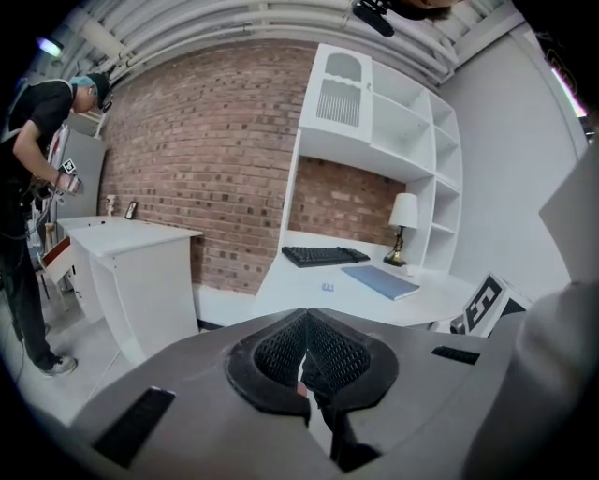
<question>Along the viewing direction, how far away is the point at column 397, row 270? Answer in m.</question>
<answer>around 0.567 metres</answer>
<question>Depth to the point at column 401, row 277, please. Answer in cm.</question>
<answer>around 46.9 centimetres</answer>
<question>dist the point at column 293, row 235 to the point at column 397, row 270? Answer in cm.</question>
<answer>around 54.2 centimetres</answer>
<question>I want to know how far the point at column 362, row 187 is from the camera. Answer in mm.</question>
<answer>around 802 millimetres</answer>
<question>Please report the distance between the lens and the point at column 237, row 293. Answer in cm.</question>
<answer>around 84.8 centimetres</answer>
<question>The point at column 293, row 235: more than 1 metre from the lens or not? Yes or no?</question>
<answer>no</answer>
